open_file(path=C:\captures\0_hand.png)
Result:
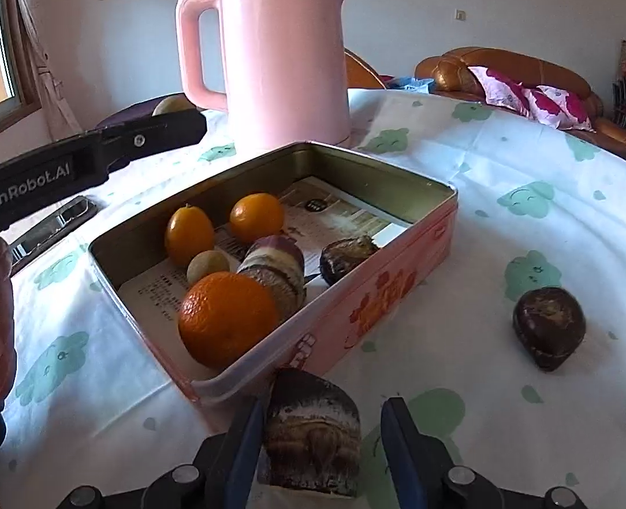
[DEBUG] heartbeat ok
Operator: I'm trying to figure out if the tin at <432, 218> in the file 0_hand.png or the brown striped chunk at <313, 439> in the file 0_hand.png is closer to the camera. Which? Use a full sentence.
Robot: Comparing the tin at <432, 218> in the file 0_hand.png and the brown striped chunk at <313, 439> in the file 0_hand.png, the smaller distance from the camera belongs to the brown striped chunk.
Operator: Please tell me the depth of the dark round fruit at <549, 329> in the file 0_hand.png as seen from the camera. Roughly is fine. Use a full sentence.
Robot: Measured from the camera, the dark round fruit at <549, 329> in the file 0_hand.png is 15 cm away.
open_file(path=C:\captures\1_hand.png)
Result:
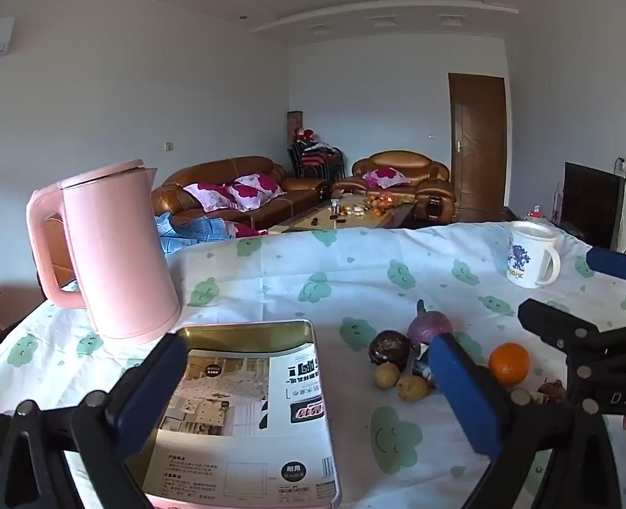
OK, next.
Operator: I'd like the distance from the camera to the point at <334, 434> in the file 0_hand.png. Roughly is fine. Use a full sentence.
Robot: The distance from the camera to the point at <334, 434> in the file 0_hand.png comes out to 10 cm.
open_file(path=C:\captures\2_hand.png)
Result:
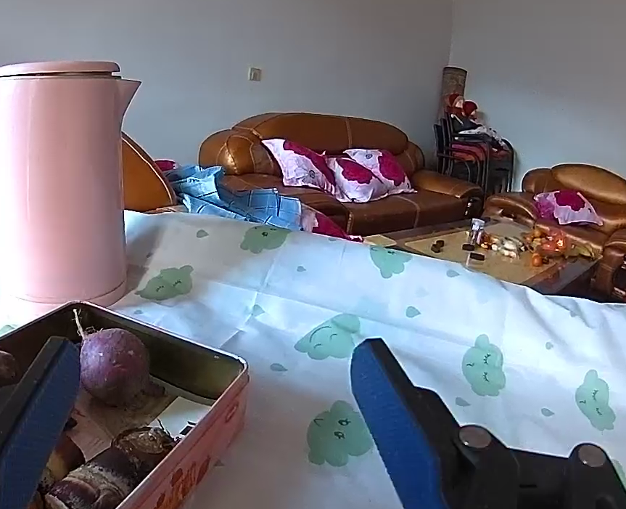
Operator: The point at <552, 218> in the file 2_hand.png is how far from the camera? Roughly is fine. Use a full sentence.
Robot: In camera coordinates, the point at <552, 218> in the file 2_hand.png has a depth of 300 cm.
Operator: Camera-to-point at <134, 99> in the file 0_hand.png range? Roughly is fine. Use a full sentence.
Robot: The distance between the lens and the point at <134, 99> in the file 0_hand.png is 202 cm.
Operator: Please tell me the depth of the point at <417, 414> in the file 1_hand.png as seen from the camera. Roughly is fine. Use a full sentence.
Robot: The point at <417, 414> in the file 1_hand.png is at a depth of 22 cm.
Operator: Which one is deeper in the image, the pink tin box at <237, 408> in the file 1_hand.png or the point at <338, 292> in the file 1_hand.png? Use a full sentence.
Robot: Between the point at <338, 292> in the file 1_hand.png and the pink tin box at <237, 408> in the file 1_hand.png, the object deeper in the scene is the point at <338, 292> in the file 1_hand.png.
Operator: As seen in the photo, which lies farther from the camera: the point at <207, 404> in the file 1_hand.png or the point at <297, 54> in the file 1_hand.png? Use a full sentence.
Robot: Given the point at <207, 404> in the file 1_hand.png and the point at <297, 54> in the file 1_hand.png, the farther one from the lens is the point at <297, 54> in the file 1_hand.png.
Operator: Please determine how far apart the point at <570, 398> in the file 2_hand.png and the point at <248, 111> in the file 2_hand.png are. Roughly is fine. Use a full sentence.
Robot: Between the point at <570, 398> in the file 2_hand.png and the point at <248, 111> in the file 2_hand.png, the distance is 288 cm.
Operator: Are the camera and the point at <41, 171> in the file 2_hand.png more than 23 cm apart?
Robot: yes
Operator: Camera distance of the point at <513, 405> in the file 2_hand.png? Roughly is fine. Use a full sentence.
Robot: The range from the camera to the point at <513, 405> in the file 2_hand.png is 33 cm.
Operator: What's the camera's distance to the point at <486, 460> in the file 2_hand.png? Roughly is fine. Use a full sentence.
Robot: The z-distance from the camera to the point at <486, 460> in the file 2_hand.png is 8 cm.
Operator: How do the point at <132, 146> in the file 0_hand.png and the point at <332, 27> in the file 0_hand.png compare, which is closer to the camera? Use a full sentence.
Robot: Between the point at <132, 146> in the file 0_hand.png and the point at <332, 27> in the file 0_hand.png, the one more in the foreground is the point at <132, 146> in the file 0_hand.png.
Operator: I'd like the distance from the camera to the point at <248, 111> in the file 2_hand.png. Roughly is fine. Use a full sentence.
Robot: Measured from the camera, the point at <248, 111> in the file 2_hand.png is 292 cm away.
